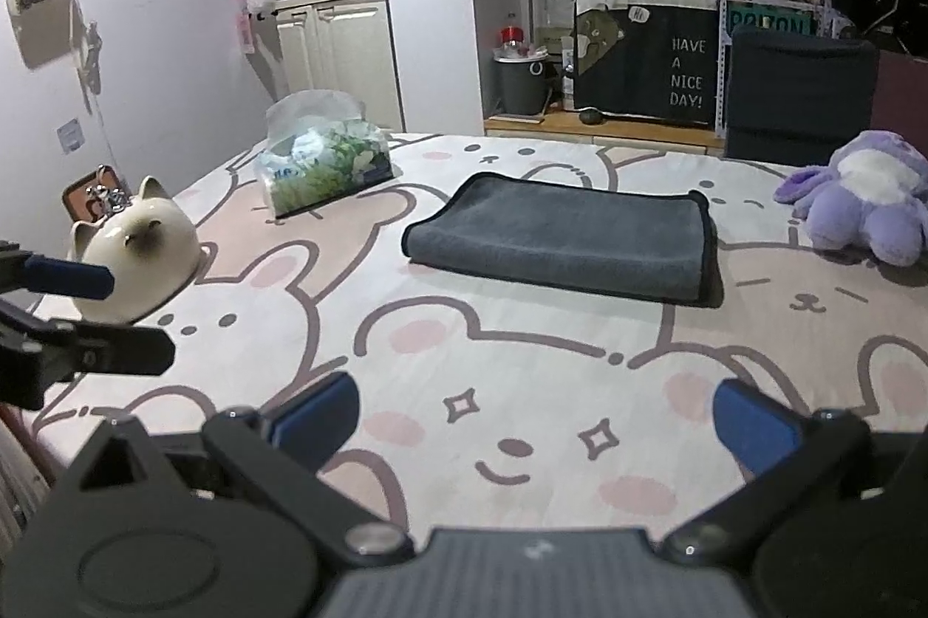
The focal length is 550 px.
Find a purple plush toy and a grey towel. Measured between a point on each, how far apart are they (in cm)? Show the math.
Purple plush toy: at (872, 197), depth ≈ 49.8 cm
Grey towel: at (502, 227), depth ≈ 58.4 cm
Difference in the image plane ≈ 38.8 cm
Depth difference = 58.4 − 49.8 = 8.6 cm
Straight-line distance = √(difference in the image plane² + depth difference²) = √(38.8² + 8.6²) = 39.7 cm
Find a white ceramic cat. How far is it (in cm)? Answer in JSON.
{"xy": [150, 247], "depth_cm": 48.6}
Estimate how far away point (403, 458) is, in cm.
34.7
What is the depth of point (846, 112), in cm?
118.1
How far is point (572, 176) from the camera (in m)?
0.711
